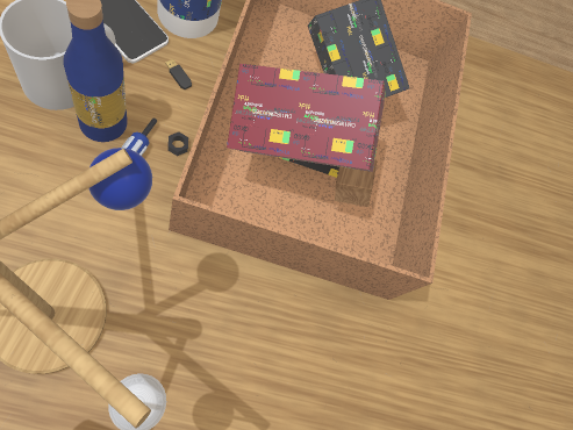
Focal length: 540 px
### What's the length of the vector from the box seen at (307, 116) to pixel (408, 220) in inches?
9.1

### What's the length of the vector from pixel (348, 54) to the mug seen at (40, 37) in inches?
15.3

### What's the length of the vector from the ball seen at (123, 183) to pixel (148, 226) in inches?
12.9

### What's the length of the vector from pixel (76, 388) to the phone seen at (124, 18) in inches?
19.1

